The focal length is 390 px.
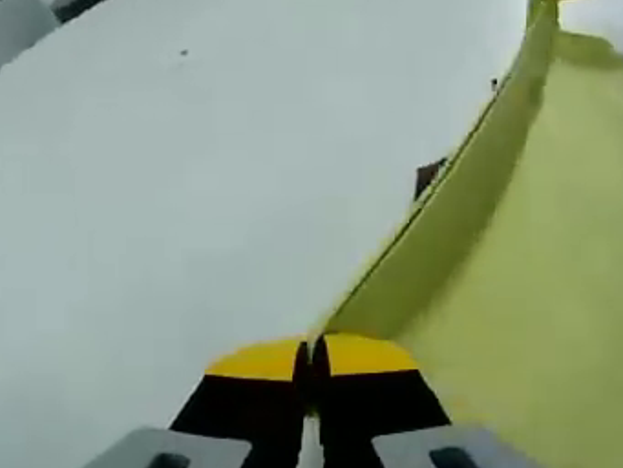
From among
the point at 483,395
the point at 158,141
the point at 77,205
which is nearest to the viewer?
the point at 483,395

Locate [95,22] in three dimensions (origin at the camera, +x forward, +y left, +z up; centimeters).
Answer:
(59.7, 43.3, 40.0)

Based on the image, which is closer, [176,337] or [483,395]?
[483,395]

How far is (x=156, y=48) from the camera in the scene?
1.368 ft

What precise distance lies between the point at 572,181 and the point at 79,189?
0.343m

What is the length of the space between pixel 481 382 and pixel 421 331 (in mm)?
33

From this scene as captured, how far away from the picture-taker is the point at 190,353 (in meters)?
0.176

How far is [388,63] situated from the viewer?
300mm

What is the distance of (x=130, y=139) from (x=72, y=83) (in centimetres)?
23.0

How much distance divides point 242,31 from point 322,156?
249 mm

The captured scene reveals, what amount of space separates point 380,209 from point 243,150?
0.352 ft

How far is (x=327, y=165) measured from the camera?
0.782 feet

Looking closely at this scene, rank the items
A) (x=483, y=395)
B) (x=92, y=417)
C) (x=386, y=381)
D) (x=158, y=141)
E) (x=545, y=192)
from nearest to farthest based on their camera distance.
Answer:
(x=386, y=381) → (x=483, y=395) → (x=92, y=417) → (x=545, y=192) → (x=158, y=141)

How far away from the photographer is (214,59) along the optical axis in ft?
1.181

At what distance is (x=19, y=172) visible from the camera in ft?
1.000

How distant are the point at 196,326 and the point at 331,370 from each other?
0.111 m

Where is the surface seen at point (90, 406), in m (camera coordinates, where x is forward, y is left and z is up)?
(0.162, 0.110, -0.094)

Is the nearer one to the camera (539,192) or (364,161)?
(539,192)

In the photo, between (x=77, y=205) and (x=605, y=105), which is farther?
(x=77, y=205)

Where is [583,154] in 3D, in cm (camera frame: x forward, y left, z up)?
(19.1, -16.7, 4.0)

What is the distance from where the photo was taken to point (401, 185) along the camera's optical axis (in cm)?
21.8

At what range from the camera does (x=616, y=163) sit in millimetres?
181

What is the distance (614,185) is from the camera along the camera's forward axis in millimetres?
173
